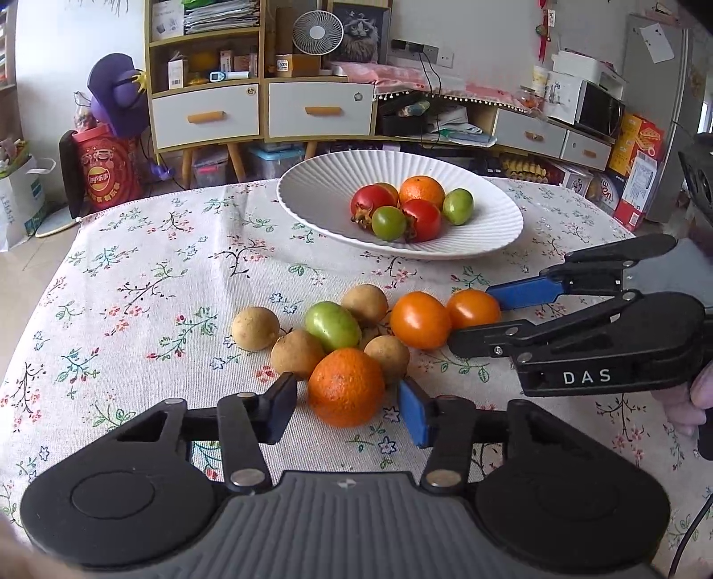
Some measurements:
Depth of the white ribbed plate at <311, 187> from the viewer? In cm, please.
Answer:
From the viewpoint of this photo, the white ribbed plate at <311, 187> is 27.9 centimeters away.
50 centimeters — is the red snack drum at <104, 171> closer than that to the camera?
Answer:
nope
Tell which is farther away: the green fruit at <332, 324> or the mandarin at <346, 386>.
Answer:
Of the two, the green fruit at <332, 324> and the mandarin at <346, 386>, the farther is the green fruit.
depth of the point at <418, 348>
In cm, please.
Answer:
The distance between the camera and the point at <418, 348> comes out to 18.5 centimeters.
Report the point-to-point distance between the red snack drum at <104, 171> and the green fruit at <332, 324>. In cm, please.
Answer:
The actual distance between the red snack drum at <104, 171> and the green fruit at <332, 324> is close to 121.0 centimeters.
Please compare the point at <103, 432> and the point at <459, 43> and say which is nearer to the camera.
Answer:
Between the point at <103, 432> and the point at <459, 43>, the lens is nearest to the point at <103, 432>.
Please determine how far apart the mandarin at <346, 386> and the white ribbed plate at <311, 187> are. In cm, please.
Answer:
The distance from the mandarin at <346, 386> to the white ribbed plate at <311, 187> is 20.1 centimeters.
